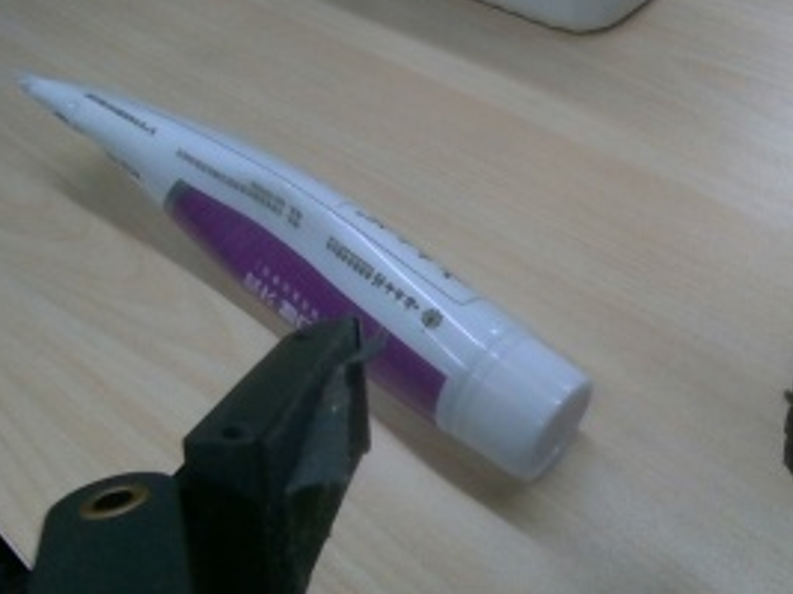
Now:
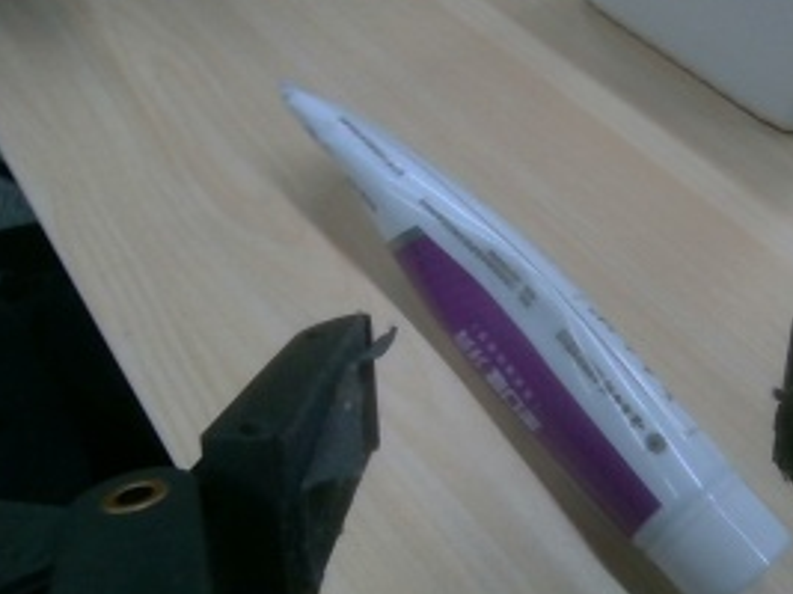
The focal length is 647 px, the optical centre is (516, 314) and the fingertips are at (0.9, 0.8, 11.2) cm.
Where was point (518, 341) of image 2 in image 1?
[298, 265]
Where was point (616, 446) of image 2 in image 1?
[396, 334]
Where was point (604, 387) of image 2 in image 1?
[376, 280]
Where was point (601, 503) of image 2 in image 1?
[403, 398]
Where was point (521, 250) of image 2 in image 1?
[282, 175]
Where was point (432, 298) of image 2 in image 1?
[214, 250]
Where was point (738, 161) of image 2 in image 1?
[534, 69]
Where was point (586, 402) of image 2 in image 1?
[364, 301]
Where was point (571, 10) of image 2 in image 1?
out of view
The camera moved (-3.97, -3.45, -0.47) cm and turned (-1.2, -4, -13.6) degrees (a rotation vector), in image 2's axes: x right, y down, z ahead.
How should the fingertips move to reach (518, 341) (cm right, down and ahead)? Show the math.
Match in image 1: (298, 265)
Lens distortion: small
Corrected for the turn = (298, 265) rotated by (1.2, 4, 13.6) degrees = (365, 209)
Parallax in x = 365 - 518 = -153 px
Pixels from centre = 365 - 516 = -151 px
Depth = (focal length * move right - pixels from centre * move ahead) / parallax = (647 * (-3.97) - (-151) * (-0.47)) / (-153) = (-2568.59 - 70.97) / (-153) = -2639.56 / (-153) = 17.3 cm
Right of the camera = (x - centre x) * depth / focal length = (518 - 516) * 17.3 / 647 = 0.1 cm
Down from the camera = (y - centre y) * depth / focal length = (341 - 314) * 17.3 / 647 = 0.7 cm
Offset = (right, down, depth) - fingertips = (0.1, 0.7, 17.3) - (0.9, 0.8, 11.2) = (-0.8, -0.1, 6.1) cm
Between the fingers? no
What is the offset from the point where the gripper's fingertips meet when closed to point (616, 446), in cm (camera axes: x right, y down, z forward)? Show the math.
Match in image 1: (396, 334)
Lens distortion: small
Corrected for the turn = (396, 334) rotated by (1.2, 4, 13.6) degrees = (442, 297)
Parallax in x = 442 - 616 = -174 px
Pixels from centre = 442 - 516 = -74 px
Depth = (focal length * move right - pixels from centre * move ahead) / parallax = (647 * (-3.97) - (-74) * (-0.47)) / (-174) = (-2568.59 - 34.78) / (-174) = -2603.37 / (-174) = 15.0 cm
Right of the camera = (x - centre x) * depth / focal length = (616 - 516) * 15.0 / 647 = 2.3 cm
Down from the camera = (y - centre y) * depth / focal length = (446 - 314) * 15.0 / 647 = 3.1 cm
Offset = (right, down, depth) - fingertips = (2.3, 3.1, 15.0) - (0.9, 0.8, 11.2) = (1.4, 2.3, 3.8) cm
Between the fingers? no
